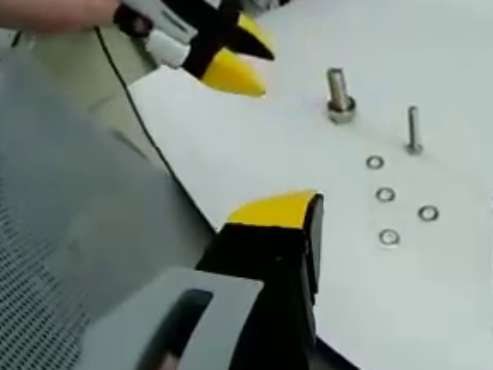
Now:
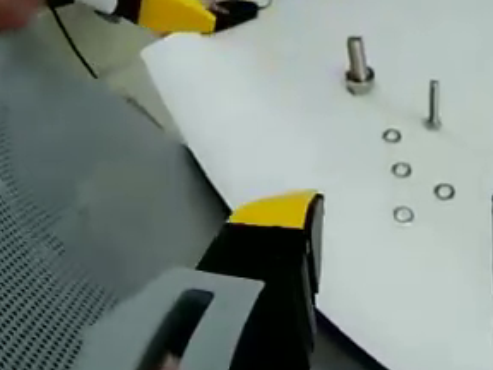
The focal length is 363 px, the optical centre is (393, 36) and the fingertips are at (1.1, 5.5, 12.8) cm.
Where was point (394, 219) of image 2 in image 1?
[380, 242]
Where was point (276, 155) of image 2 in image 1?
[262, 184]
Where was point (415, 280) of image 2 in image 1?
[404, 298]
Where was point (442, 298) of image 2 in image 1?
[432, 314]
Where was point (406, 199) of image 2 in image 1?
[391, 222]
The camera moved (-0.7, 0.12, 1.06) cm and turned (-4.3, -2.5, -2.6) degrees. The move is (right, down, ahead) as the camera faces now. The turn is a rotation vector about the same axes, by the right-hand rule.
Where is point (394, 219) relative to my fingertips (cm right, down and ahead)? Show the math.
Match in image 1: (380, 242)
Lens distortion: too large to triangulate
Estimated depth: about 27.2 cm
Right of the camera: about 0.1 cm
Down from the camera: about 15.2 cm
Offset = (right, down, depth) - fingertips = (0.1, 15.2, 27.2) - (1.1, 5.5, 12.8) = (-1.0, 9.7, 14.4) cm
Between the fingers? no
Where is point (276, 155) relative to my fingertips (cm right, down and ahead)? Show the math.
Match in image 1: (262, 184)
Lens distortion: too large to triangulate
Estimated depth: about 33.6 cm
Right of the camera: about -11.8 cm
Down from the camera: about 11.9 cm
Offset = (right, down, depth) - fingertips = (-11.8, 11.9, 33.6) - (1.1, 5.5, 12.8) = (-12.9, 6.4, 20.8) cm
Between the fingers? no
